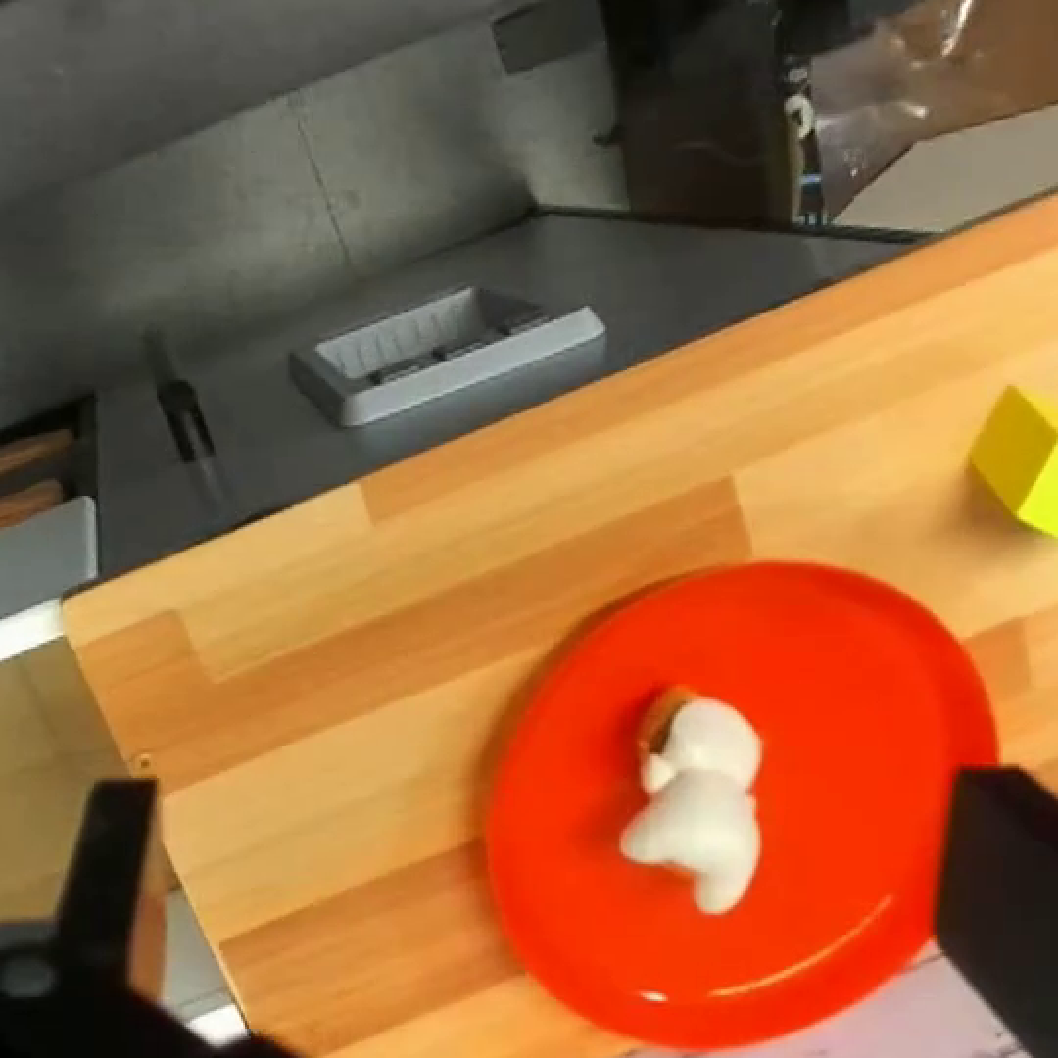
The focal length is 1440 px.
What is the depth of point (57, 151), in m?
0.307
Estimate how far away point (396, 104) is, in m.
1.027
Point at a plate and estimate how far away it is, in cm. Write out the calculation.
Location: (859, 749)
Opposite edges: (637, 1040), (814, 565)
Apparent size = sqrt((814 - 637)**2 + (1040 - 565)**2) = 507 px
Actual size ~ 18.7 cm
Distance from the camera = focal length * actual size / apparent size = 1440 * 18.7 / 507 = 53.1 cm
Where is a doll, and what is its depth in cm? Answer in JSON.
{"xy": [700, 808], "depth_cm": 49.6}
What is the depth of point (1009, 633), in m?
0.522
